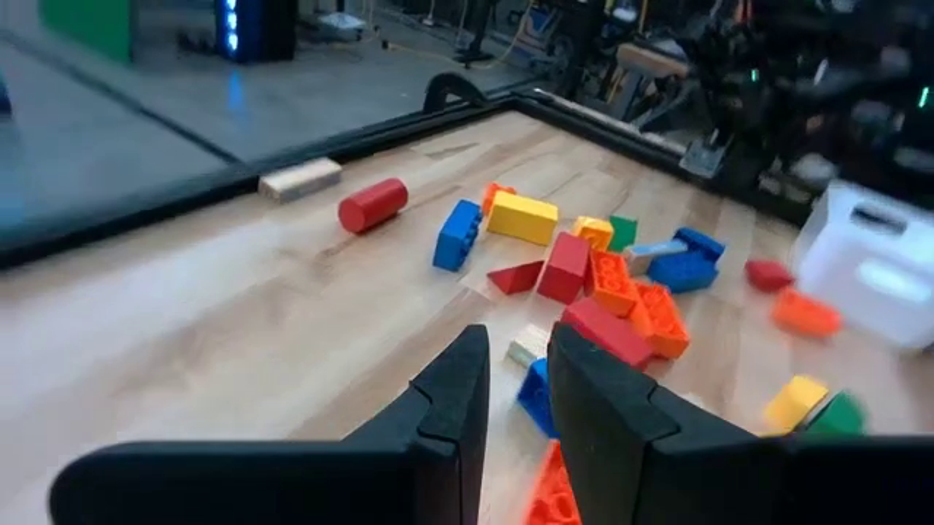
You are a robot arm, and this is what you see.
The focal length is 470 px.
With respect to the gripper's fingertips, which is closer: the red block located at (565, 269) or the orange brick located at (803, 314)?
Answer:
the red block
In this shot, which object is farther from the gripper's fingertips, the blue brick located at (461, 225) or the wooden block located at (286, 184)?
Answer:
the wooden block
